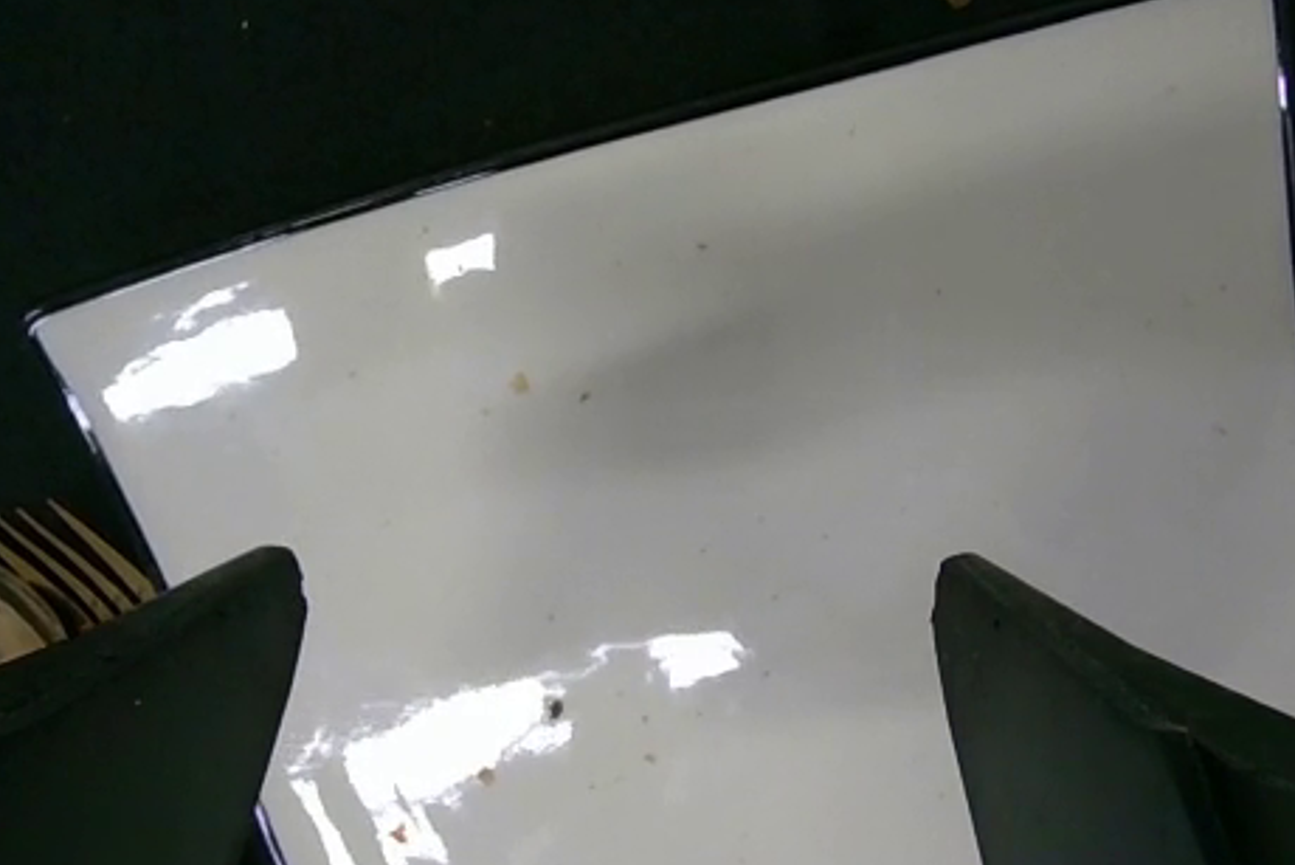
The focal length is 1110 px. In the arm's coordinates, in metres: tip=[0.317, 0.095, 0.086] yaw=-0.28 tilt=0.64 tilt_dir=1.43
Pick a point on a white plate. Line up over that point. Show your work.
White plate: at (620, 432)
Spot straight below the gripper: (658, 468)
Gap right in the image ≈ -0.007 m
Gap up in the image ≈ 0.007 m
Image right, in the arm's axes = (cos(yaw), sin(yaw)) = (cos(-0.28), sin(-0.28)) = (0.961, -0.276)
Image up, in the arm's axes = (-sin(yaw), cos(yaw)) = (0.276, 0.961)
Move = gap right × image right + gap up × image up = -0.007 × (0.961, -0.276) + 0.007 × (0.276, 0.961) = (-0.005, 0.009) m
New position = tip + move = (0.317, 0.095) + (-0.005, 0.009) = (0.312, 0.104) m
Distance to move = √((-0.005)² + 0.009²) = 0.010 m
Already lined up (within 0.02 m)? 0.010 < 0.02, so yes
